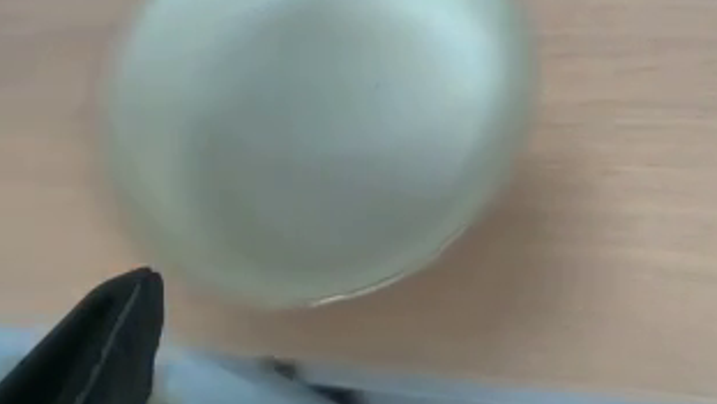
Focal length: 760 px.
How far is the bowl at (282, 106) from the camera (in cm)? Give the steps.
Actual size ≈ 14.0 cm
Edge pixels: (107, 106), (529, 106)
Size in the image = 529 − 107 = 422 px
Distance = focal length × actual size ÷ size in the image = 760 × 14.0 ÷ 422 = 25.2 cm
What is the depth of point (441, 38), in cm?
23.7
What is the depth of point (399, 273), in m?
0.212
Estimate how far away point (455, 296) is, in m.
0.208
